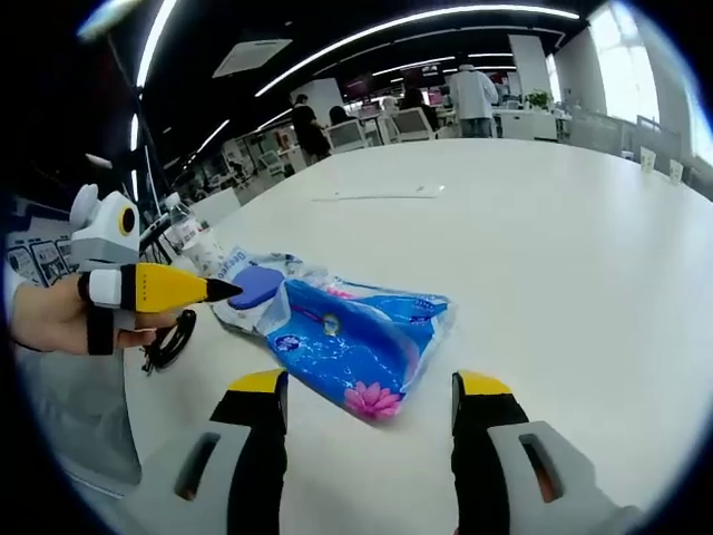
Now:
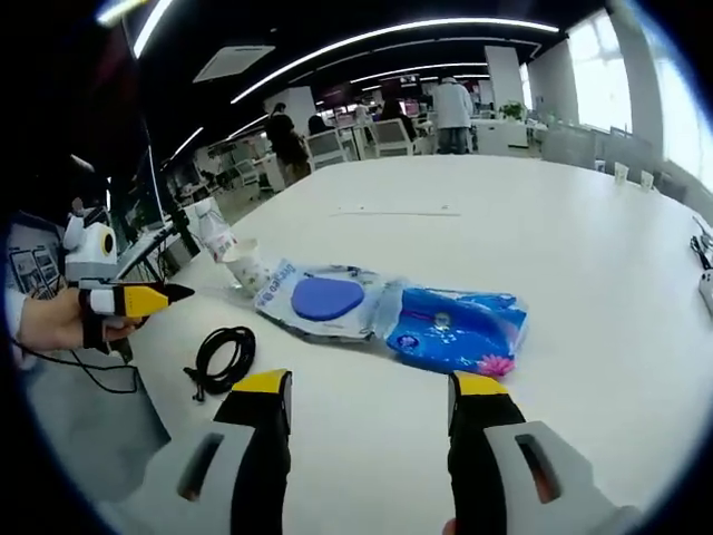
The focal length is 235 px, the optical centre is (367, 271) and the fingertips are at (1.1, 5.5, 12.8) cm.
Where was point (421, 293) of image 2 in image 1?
[304, 287]
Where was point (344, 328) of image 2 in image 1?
[245, 319]
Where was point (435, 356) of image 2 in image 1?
[308, 368]
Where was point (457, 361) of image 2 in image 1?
[334, 379]
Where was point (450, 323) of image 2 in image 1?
[339, 330]
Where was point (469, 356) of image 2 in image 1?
[348, 376]
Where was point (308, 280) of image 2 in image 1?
[249, 268]
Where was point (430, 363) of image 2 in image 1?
[302, 375]
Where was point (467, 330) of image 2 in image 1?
[356, 342]
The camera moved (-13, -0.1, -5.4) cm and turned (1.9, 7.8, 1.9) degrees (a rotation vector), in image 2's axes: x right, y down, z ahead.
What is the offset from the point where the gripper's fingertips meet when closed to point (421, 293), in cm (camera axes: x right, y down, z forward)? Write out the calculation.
Match in image 1: (304, 287)
Lens distortion: small
Corrected for the turn = (304, 287) rotated by (-1.9, -7.8, -1.9) degrees = (269, 299)
Shift in x = 269 - 421 = -152 px
Pixels from centre = 269 - 367 = -98 px
Depth = (focal length * move right - pixels from centre * move ahead) / shift = (235 * (-13) - (-98) * (-5.4)) / (-152) = (-3055 - 529.2) / (-152) = -3584.2 / (-152) = 23.6 cm
Right of the camera ~ 5.6 cm
Down from the camera ~ 2.3 cm
From the fingertips = (right, down, depth) - fingertips = (5.6, 2.3, 23.6) - (1.1, 5.5, 12.8) = (4.5, -3.2, 10.8) cm
Would closing now pinch that exact spot? no
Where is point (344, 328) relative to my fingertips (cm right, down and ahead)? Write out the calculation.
Match in image 1: (245, 319)
Lens distortion: too large to triangulate
Estimated depth ~ 26.0 cm
Right of the camera = (x - centre x) * depth / focal length = (344 - 367) * 26.0 / 235 = -2.5 cm
Down from the camera = (y - centre y) * depth / focal length = (328 - 271) * 26.0 / 235 = 6.3 cm
From the fingertips = (right, down, depth) - fingertips = (-2.5, 6.3, 26.0) - (1.1, 5.5, 12.8) = (-3.6, 0.8, 13.2) cm
Would closing now pinch that exact spot? no
